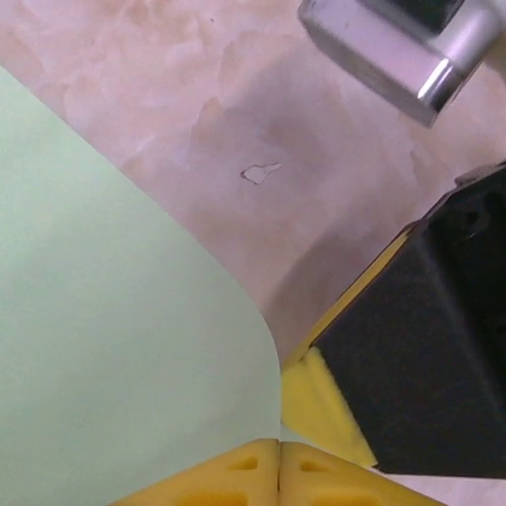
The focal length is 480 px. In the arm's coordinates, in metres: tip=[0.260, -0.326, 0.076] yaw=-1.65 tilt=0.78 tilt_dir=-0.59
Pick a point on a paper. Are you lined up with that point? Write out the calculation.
Paper: pixel (83, 356)
Going straight down, the gripper lands at: (194, 438)
Error right in the image ≈ -0.034 m
Error up in the image ≈ 0.024 m
Image right, in the arm's axes = (cos(yaw), sin(yaw)) = (cos(-1.65), sin(-1.65)) = (-0.079, -0.997)
Image up, in the arm's axes = (-sin(yaw), cos(yaw)) = (0.997, -0.079)
Move = error right · image right + error up · image up = -0.034 · (-0.079, -0.997) + 0.024 · (0.997, -0.079) = (0.027, 0.032) m
New position = tip + move = (0.260, -0.326) + (0.027, 0.032) = (0.287, -0.294) m
Length of the move = √(0.027² + 0.032²) = 0.042 m
Lined up (within 0.02 m)? 0.042 ≥ 0.02, so no
